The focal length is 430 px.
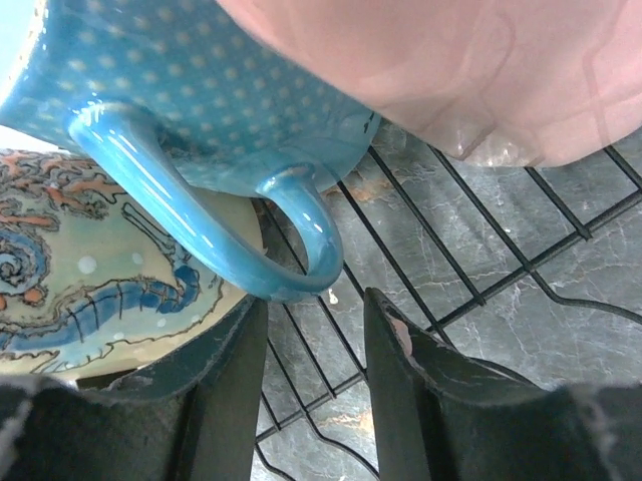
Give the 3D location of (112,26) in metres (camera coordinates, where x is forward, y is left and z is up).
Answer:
(0.081, 0.039, 0.041)

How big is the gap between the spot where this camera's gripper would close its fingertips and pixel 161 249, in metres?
0.054

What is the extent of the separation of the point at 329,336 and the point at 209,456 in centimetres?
13.3

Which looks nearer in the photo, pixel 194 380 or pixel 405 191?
pixel 194 380

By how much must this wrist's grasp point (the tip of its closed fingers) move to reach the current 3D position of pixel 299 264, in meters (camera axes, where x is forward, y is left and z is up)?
(0.062, 0.007, 0.008)

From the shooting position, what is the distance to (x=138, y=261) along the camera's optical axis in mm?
142

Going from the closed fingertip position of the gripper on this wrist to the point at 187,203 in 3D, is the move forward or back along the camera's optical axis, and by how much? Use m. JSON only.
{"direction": "back", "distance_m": 0.050}

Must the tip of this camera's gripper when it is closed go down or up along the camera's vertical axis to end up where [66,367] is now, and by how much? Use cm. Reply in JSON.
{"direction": "down", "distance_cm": 2.0}

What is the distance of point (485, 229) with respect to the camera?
0.160m

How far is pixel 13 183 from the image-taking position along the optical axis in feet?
0.407

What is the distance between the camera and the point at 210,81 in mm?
99

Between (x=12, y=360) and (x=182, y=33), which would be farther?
(x=12, y=360)

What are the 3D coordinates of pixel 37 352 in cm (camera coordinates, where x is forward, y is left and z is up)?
(12.2, 8.1, -3.2)

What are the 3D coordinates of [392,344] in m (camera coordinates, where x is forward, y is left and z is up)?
(0.093, -0.015, -0.022)

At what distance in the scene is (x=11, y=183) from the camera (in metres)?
0.124

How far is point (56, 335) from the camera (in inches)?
4.90

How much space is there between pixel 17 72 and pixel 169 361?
65mm

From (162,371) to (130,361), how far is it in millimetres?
80

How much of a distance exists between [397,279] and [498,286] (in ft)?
0.130

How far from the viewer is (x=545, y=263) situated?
149 millimetres

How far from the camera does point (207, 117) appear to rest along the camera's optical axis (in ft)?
0.353

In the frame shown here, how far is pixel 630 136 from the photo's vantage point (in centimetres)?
13.4

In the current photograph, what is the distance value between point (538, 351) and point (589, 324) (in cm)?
1.9

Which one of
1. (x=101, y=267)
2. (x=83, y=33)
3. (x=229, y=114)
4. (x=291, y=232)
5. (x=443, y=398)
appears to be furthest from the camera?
(x=291, y=232)

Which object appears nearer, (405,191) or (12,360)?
(12,360)

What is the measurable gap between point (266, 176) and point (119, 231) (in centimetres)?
5.1

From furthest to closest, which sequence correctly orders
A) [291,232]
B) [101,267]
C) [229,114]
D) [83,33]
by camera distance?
[291,232] → [101,267] → [229,114] → [83,33]
